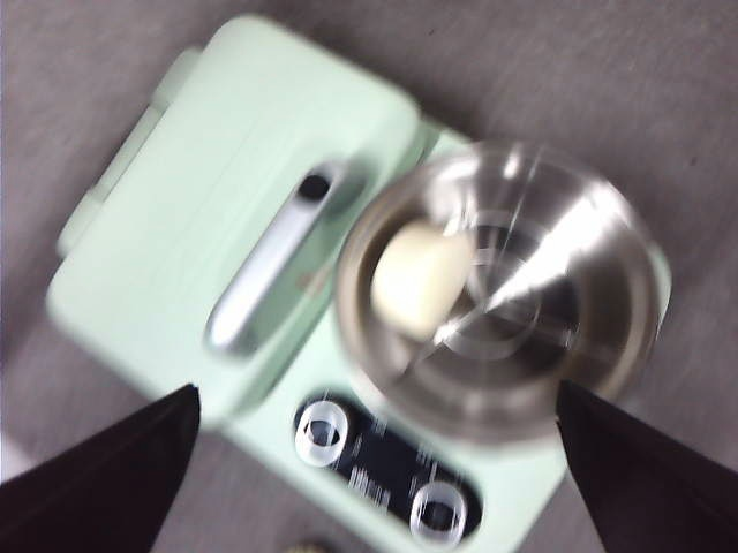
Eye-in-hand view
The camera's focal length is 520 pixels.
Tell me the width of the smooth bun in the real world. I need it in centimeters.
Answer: 5 cm
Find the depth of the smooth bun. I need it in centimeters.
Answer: 26 cm
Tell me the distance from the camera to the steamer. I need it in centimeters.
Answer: 26 cm
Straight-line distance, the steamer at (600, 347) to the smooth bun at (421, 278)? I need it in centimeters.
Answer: 10 cm
